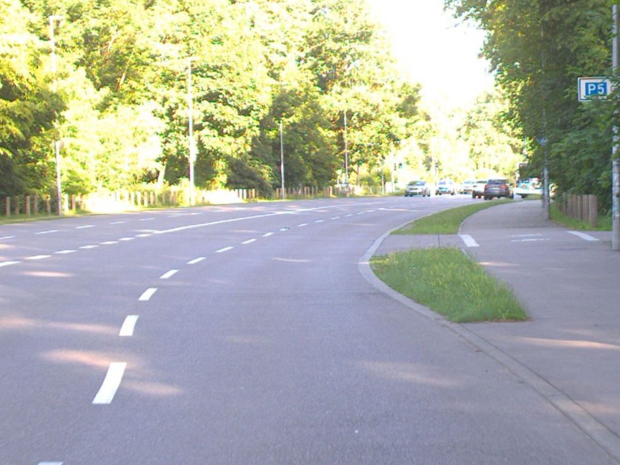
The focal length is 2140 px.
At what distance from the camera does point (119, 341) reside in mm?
19076

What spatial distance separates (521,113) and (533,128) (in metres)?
3.32

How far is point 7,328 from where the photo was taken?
20.6m

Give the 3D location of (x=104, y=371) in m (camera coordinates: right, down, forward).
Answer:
(-1.56, 1.06, 16.37)

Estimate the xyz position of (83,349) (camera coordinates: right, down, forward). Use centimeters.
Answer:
(-193, 100, 1835)

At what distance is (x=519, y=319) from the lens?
21384 mm

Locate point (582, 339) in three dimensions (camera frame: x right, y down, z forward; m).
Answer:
(2.38, 0.93, 18.59)

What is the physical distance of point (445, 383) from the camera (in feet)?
50.5

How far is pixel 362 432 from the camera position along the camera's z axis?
12.7m

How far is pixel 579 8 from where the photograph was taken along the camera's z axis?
6040 cm

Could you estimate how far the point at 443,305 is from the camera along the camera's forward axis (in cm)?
2422

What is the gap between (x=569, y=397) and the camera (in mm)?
14416

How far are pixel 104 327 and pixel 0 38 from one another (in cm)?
5519

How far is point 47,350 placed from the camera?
1824cm
